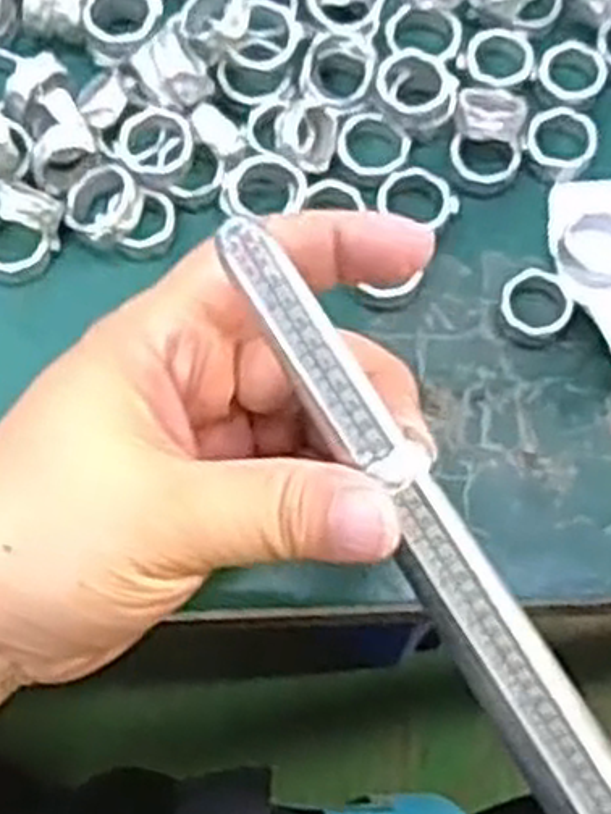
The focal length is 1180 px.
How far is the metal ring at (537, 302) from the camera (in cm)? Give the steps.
Edge pixels: (537, 267), (537, 347)
Actual size ≈ 2.3 cm
Apparent size = 347 - 267 = 80 px
Depth = focal length * actual size / apparent size = 1180 * 2.3 / 80 = 33.9 cm
